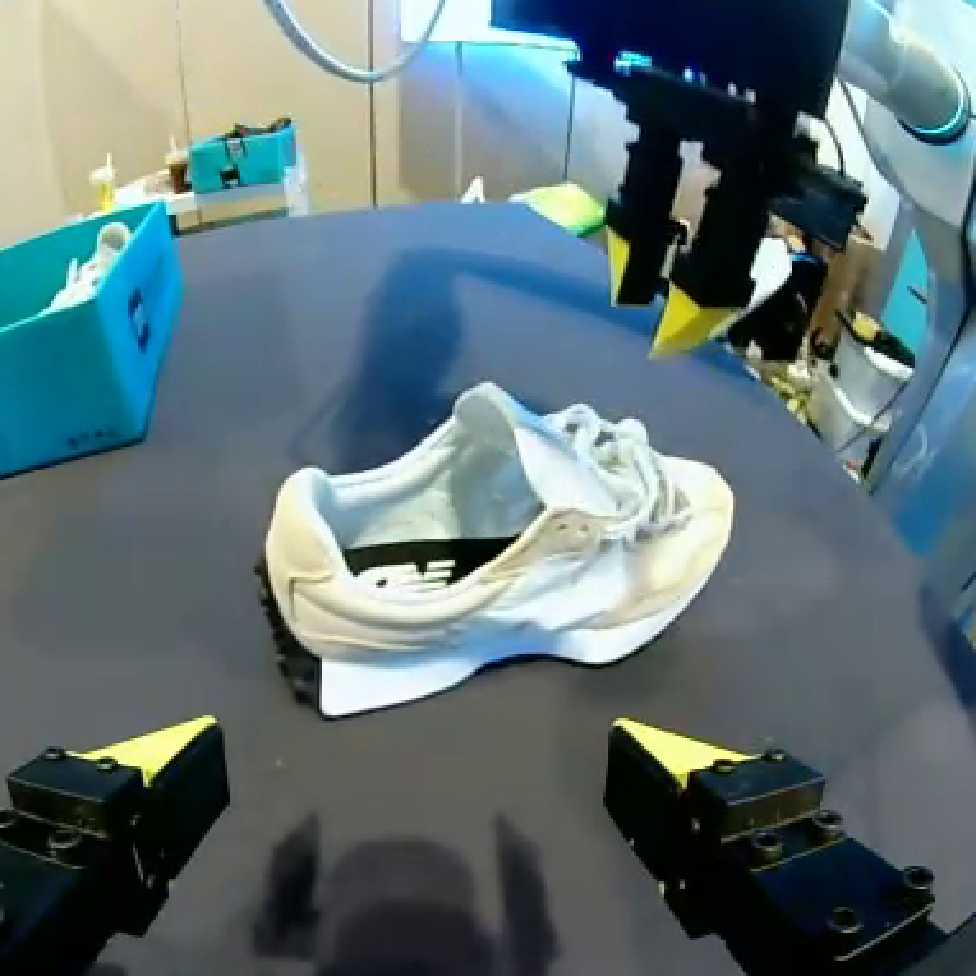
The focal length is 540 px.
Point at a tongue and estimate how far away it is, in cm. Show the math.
Location: (489, 415)
Endpoints: (469, 391), (602, 515)
Apparent size = √((602 - 469)² + (515 - 391)²) = 182 px
Physical size ≈ 8.3 cm
Depth = focal length · physical size / apparent size = 540 · 8.3 / 182 = 24.6 cm
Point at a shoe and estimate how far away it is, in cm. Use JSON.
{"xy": [530, 535], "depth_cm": 21.3}
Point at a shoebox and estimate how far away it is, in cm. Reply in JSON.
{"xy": [251, 154], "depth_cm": 128.4}
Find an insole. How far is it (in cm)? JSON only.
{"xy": [399, 563], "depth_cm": 28.3}
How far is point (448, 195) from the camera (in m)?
2.016
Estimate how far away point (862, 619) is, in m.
0.300
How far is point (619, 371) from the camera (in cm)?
50.2
